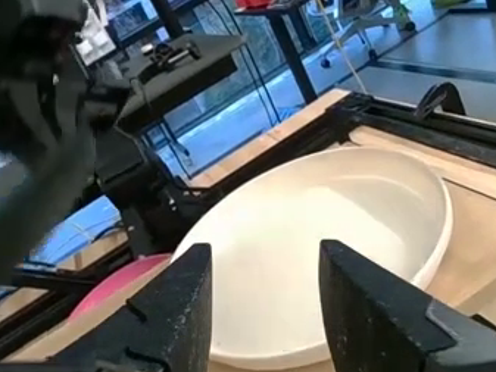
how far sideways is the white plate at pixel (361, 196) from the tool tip To line the gripper up with the white plate at pixel (361, 196), it needs to move 8.0 cm to the right.
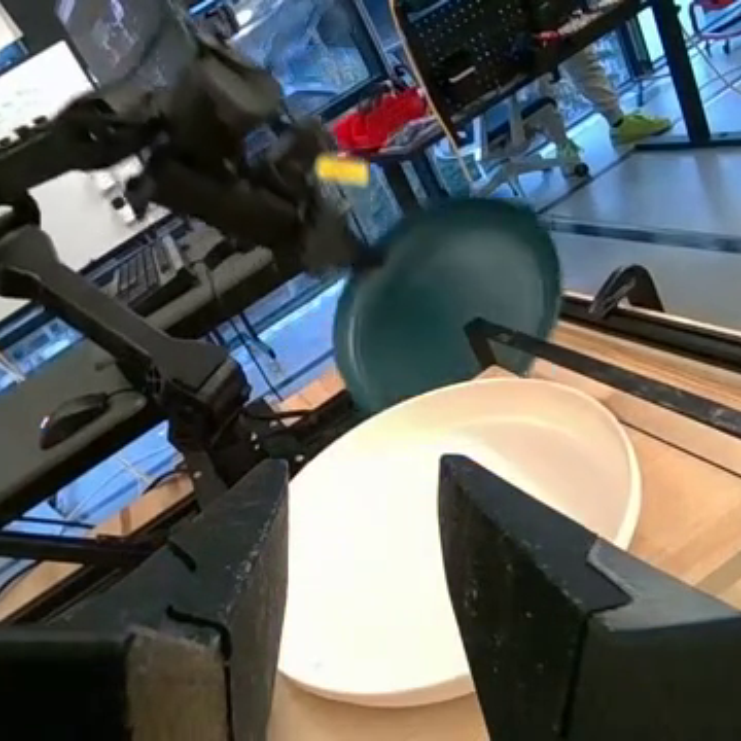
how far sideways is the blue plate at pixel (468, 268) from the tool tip To line the gripper up with the blue plate at pixel (468, 268), it needs to move 11.1 cm to the right.
